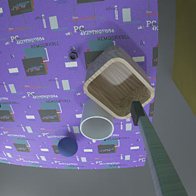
[request] Where along the depth axis is the ball, counting from the camera? (Unit: inches) A rough figure will do. Just the number.
[reply] 20
[request] From the camera, how far is the mug? (Unit: inches) A rough figure will do. Just the number.
[reply] 19
[request] How far ahead along the tool axis is the bin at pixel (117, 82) from the TCP? (Unit: inches) A rough figure will do. Just the number.
[reply] 11
[request] Vertically, in the gripper's view, how far is the mug from the jaws' center line? (Unit: inches) A rough figure will do.
[reply] 10 down
